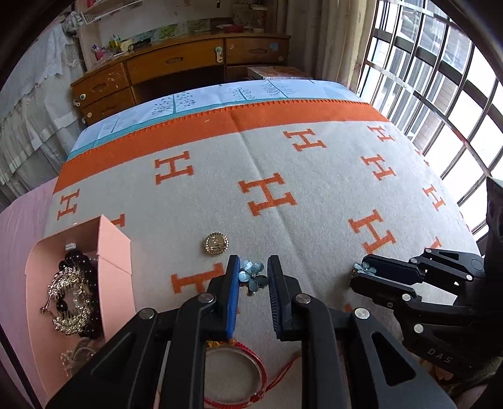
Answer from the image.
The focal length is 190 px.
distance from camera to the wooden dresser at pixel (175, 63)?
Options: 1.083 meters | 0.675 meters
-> 0.675 meters
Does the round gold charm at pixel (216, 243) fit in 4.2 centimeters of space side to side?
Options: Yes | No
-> Yes
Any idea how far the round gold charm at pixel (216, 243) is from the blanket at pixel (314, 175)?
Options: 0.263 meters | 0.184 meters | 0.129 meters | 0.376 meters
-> 0.129 meters
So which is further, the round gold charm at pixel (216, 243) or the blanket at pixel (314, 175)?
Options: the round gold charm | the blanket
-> the blanket
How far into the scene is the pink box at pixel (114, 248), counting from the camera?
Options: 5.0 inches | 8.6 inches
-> 5.0 inches
